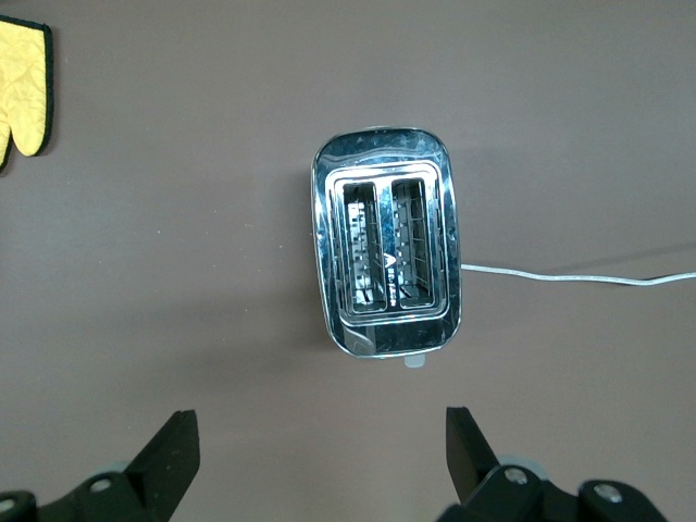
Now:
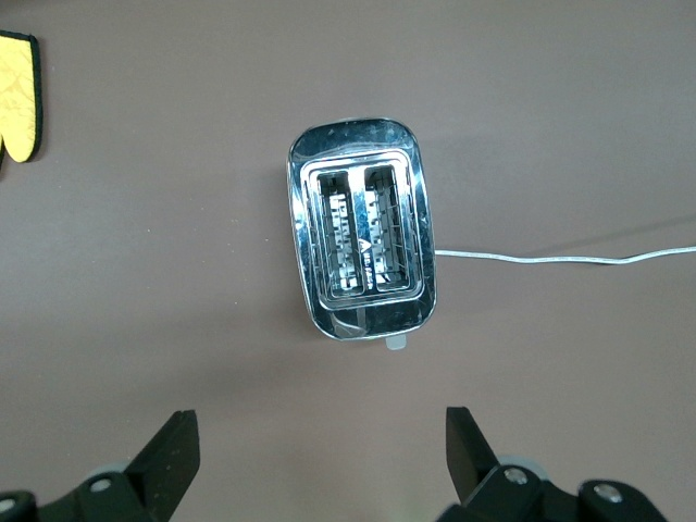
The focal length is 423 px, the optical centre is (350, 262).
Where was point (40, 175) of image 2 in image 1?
[48, 170]
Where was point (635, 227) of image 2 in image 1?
[660, 248]
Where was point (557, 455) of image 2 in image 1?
[569, 478]
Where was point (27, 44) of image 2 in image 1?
[40, 33]
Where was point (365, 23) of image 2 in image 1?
[392, 26]
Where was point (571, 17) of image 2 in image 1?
[604, 30]
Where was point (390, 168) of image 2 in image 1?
[419, 180]
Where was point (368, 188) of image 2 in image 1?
[393, 200]
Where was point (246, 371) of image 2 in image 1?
[253, 381]
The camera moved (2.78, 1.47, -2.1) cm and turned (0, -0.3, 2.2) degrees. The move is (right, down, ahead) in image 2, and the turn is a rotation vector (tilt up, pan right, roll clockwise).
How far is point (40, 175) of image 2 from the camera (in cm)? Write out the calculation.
Match in image 1: (48, 170)
Lens distortion: small
Corrected for the turn = (48, 170) rotated by (0, 0.3, -2.2) degrees = (48, 182)
Shift in x = 48 - 40 = 8 px, too small to triangulate
Estimated depth ≈ 63.1 cm
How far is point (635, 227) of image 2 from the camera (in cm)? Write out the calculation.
Match in image 1: (660, 248)
Lens distortion: small
Corrected for the turn = (660, 248) rotated by (0, 0.3, -2.2) degrees = (663, 236)
Shift in x = 663 - 635 = 28 px
Pixels from centre = 663 - 350 = 313 px
Depth = (focal length × move right - pixels from centre × move ahead) / shift = (423 × 2.78 - 313 × (-2.1)) / 28 = (1175.94 - (-657.3)) / 28 = 1833.24 / 28 = 65.5 cm
